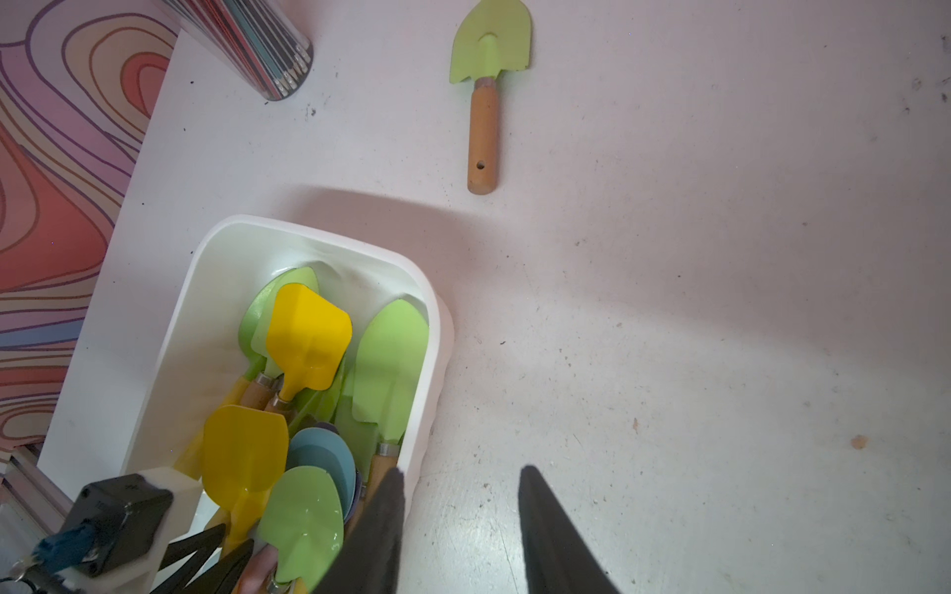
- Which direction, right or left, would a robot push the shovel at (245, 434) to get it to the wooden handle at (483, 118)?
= right
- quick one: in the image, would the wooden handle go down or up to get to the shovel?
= down
